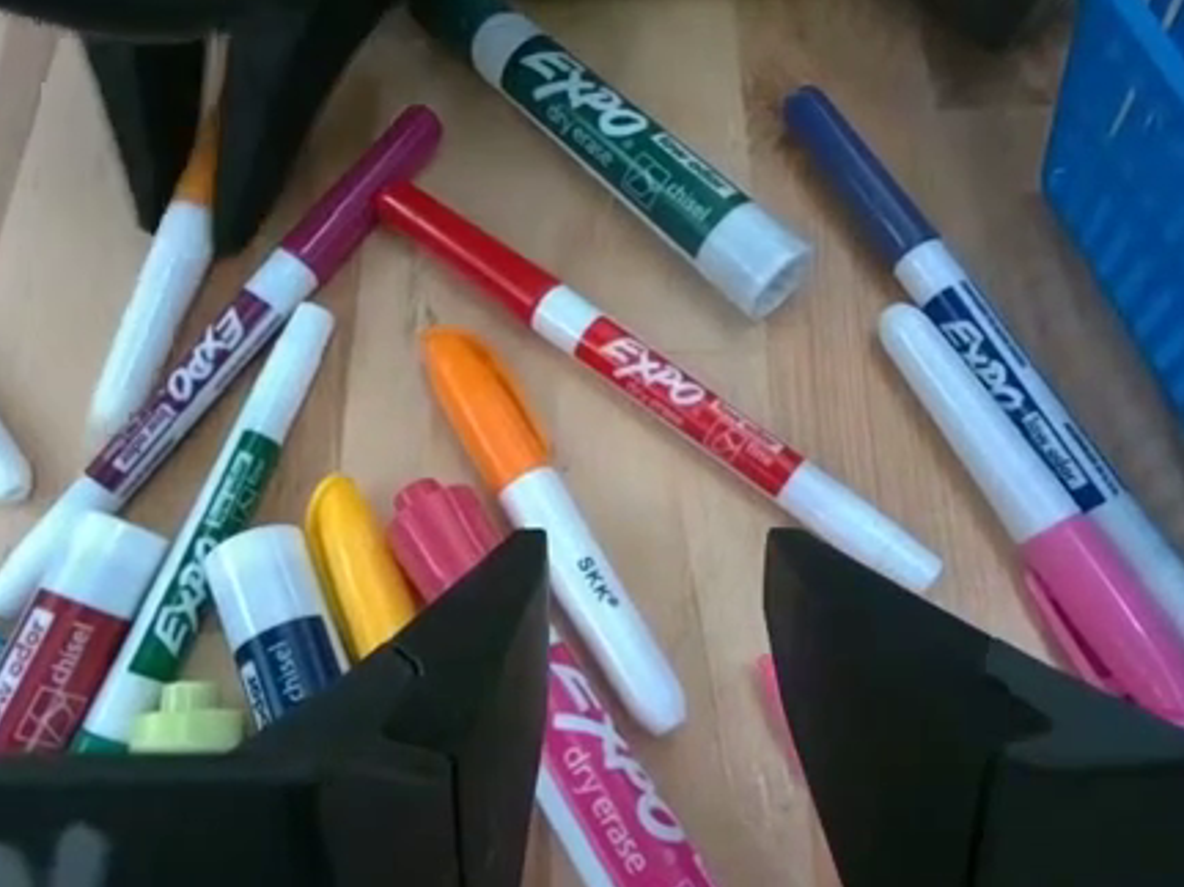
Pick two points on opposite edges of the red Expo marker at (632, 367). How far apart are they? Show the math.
Physical size ≈ 13.6 cm
Opposite edges: (387, 193), (936, 583)
Size in the image = √((936 − 387)² + (583 − 193)²) = 673 px
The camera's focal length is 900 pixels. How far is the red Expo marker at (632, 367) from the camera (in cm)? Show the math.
Distance = focal length × physical size ÷ size in the image = 900 × 13.6 ÷ 673 = 18.2 cm
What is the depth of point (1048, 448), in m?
0.160
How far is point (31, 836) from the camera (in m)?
0.036
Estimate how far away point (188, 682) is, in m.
0.164
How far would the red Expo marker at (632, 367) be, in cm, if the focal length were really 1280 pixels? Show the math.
Distance = focal length × physical size ÷ size in the image = 1280 × 13.6 ÷ 673 = 25.9 cm
